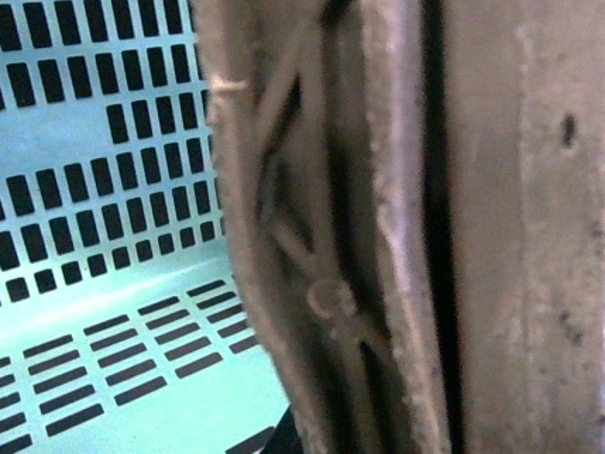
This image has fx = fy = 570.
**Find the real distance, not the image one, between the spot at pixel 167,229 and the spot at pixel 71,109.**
The estimated distance from the spot at pixel 71,109 to the spot at pixel 167,229 is 8.3 cm.

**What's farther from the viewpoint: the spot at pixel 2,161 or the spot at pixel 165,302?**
Of the spot at pixel 2,161 and the spot at pixel 165,302, the more distant from the viewpoint is the spot at pixel 165,302.

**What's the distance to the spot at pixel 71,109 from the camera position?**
Along the camera's viewing axis, the spot at pixel 71,109 is 29.4 cm out.

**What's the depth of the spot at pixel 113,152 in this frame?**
The spot at pixel 113,152 sits 31.0 cm from the camera.

